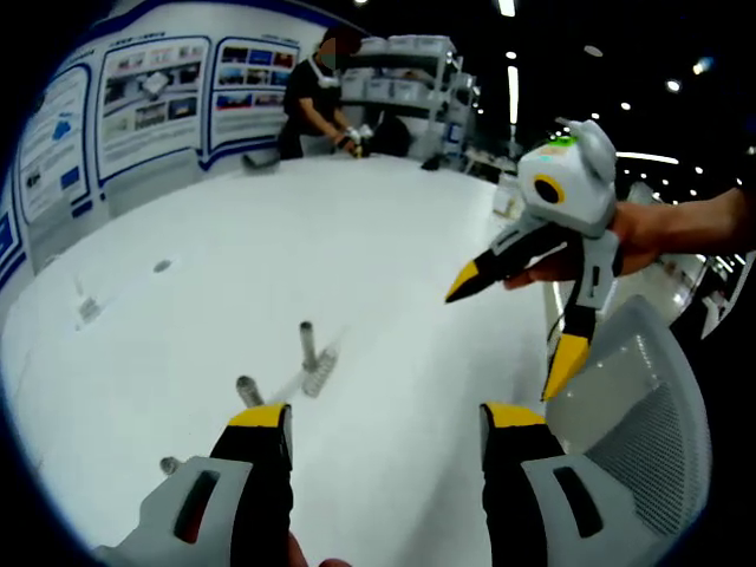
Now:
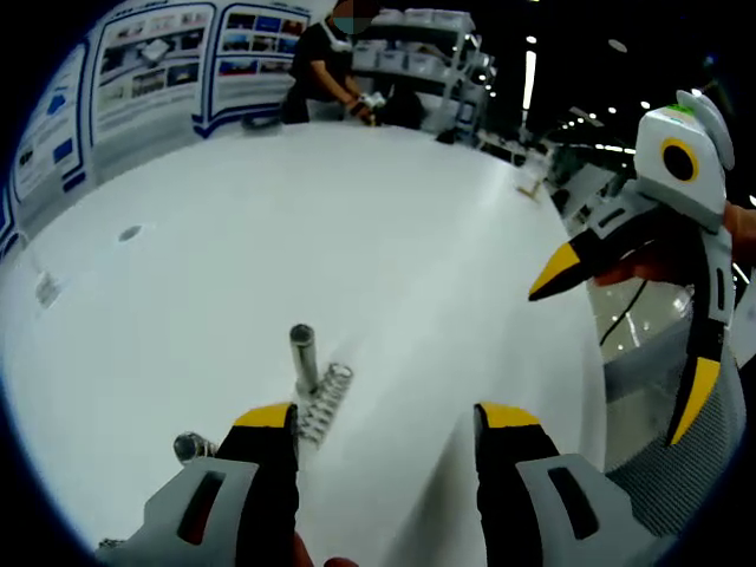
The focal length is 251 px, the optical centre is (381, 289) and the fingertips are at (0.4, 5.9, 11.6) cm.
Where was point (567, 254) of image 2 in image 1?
[471, 268]
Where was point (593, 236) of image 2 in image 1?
[491, 254]
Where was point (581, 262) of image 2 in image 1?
[480, 274]
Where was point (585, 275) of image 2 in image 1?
[487, 283]
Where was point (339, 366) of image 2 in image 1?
[329, 352]
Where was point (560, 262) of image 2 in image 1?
[465, 275]
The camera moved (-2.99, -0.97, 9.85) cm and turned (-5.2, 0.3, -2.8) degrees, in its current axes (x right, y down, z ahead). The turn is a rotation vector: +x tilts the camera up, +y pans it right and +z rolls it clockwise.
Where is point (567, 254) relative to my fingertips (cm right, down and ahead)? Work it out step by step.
Same point in image 1: (471, 268)
Lens distortion: too large to triangulate
Estimated depth ≈ 13.5 cm
Right of the camera ≈ 12.6 cm
Down from the camera ≈ -2.4 cm
From the fingertips = (right, down, depth) - fingertips = (12.6, -2.4, 13.5) - (0.4, 5.9, 11.6) = (12.2, -8.3, 1.9) cm
Between the fingers? no
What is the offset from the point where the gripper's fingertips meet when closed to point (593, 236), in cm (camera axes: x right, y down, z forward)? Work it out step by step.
Same point in image 1: (491, 254)
Lens distortion: too large to triangulate
Estimated depth ≈ 12.3 cm
Right of the camera ≈ 14.4 cm
Down from the camera ≈ -3.6 cm
From the fingertips = (right, down, depth) - fingertips = (14.4, -3.6, 12.3) - (0.4, 5.9, 11.6) = (14.0, -9.5, 0.7) cm
Between the fingers? no
